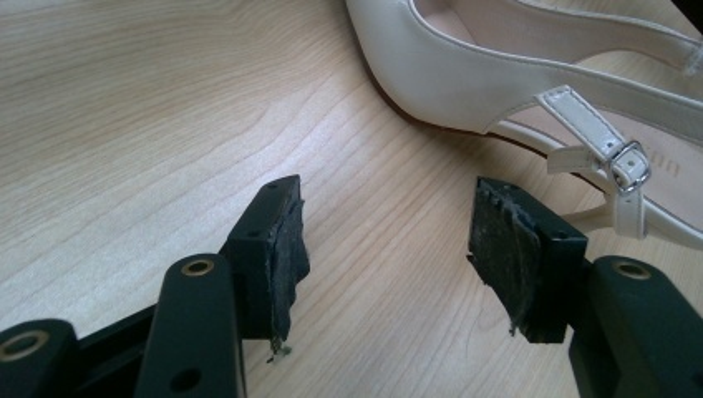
(1) Measure point <274, 329> to point <503, 203>, straight line. Give it in centimetres. A rough figure will do. Just the number.
Solution: 6
(2) Distance of point <451, 90> from the lens, in centimetres? A rough figure will do. Just the number.
Solution: 15
(3) Which is the more faraway one, point <601, 148> or point <423, 309>?
Solution: point <423, 309>
(4) hey which is further back, point <123, 261> or point <274, 329>
Solution: point <123, 261>
(5) does the camera sit more than 14 cm from point <269, 257>
(Y/N)
Solution: N
(6) How far do you reckon point <601, 148> is from point <451, 90>, in centimetres? A rough figure will do. Just the number.
Solution: 6
(7) What's the depth of point <503, 203> in this frame, in centimetres? A rough figure will do. Just the number.
Solution: 9
